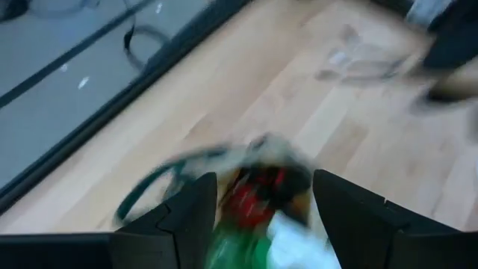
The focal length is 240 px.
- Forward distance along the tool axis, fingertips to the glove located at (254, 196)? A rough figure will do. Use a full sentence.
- The axial distance from the jaws to the glove located at (254, 196) is 13 centimeters.
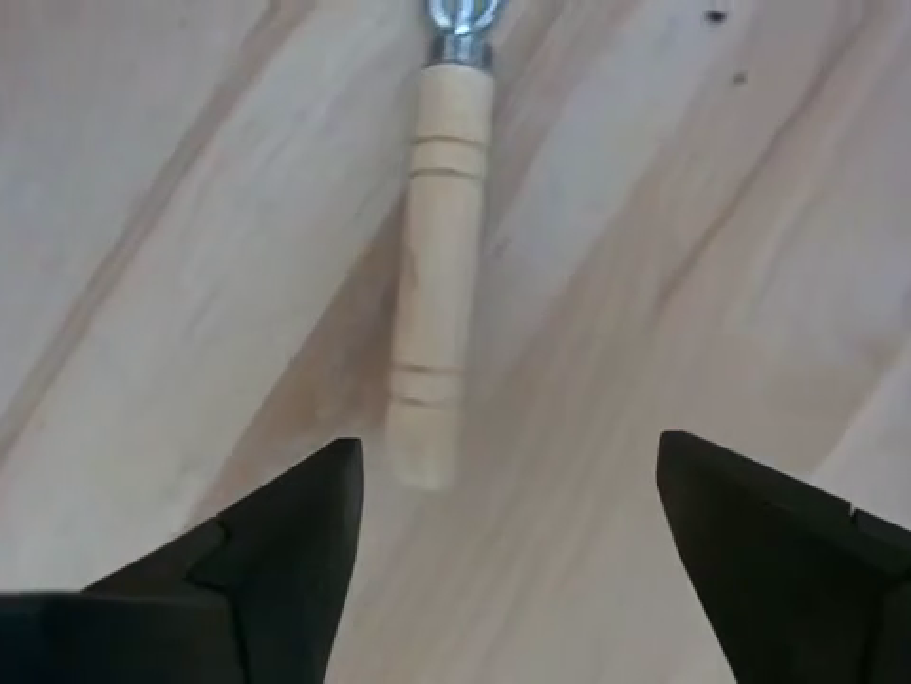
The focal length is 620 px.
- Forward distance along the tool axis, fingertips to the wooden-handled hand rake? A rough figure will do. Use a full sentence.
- The axial distance from the jaws to the wooden-handled hand rake is 4 centimeters.
